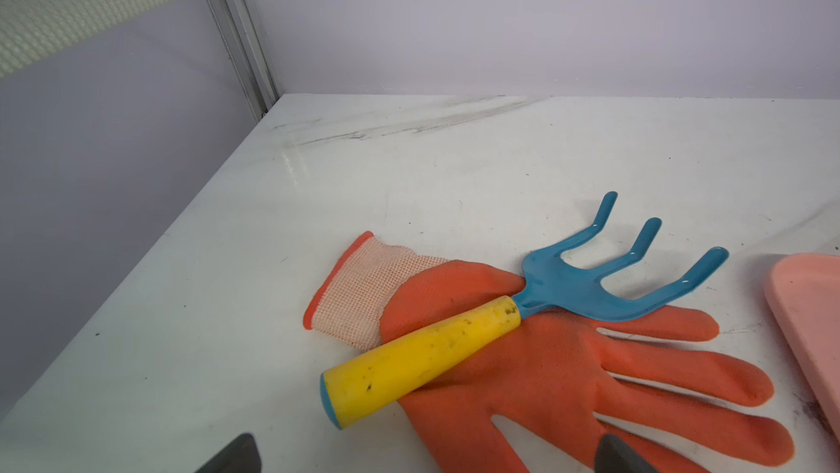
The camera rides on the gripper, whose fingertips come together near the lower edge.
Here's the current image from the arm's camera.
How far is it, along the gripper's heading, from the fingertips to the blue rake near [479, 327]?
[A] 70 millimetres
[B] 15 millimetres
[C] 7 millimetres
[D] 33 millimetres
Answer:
[A] 70 millimetres
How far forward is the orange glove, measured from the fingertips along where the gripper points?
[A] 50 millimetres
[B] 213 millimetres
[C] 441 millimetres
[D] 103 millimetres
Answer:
[A] 50 millimetres
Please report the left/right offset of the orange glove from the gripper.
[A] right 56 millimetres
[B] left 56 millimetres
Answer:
[A] right 56 millimetres
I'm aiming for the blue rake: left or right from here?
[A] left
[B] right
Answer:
[B] right
